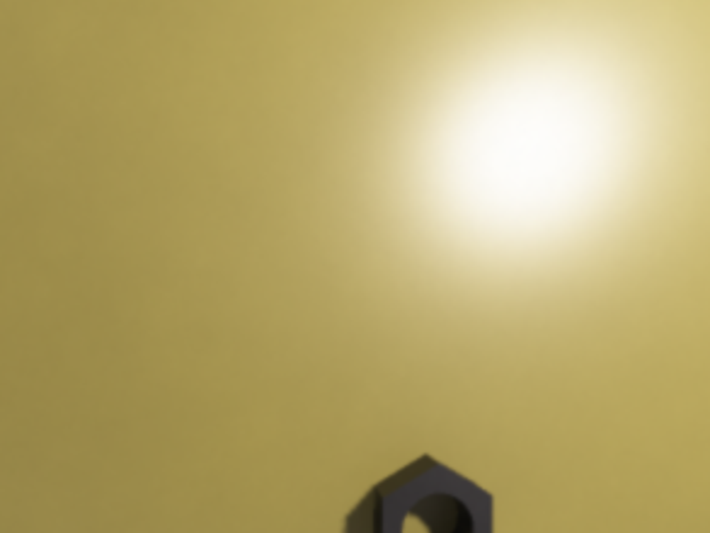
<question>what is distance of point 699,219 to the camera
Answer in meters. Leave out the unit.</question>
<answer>0.254</answer>
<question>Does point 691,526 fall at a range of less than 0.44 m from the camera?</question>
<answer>yes</answer>
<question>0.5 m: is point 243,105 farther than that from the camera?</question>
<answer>no</answer>
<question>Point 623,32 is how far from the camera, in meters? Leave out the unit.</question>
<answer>0.260</answer>
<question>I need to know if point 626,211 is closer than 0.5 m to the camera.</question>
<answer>yes</answer>
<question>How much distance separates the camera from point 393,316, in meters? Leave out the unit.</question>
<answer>0.234</answer>
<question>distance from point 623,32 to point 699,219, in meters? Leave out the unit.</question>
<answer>0.084</answer>
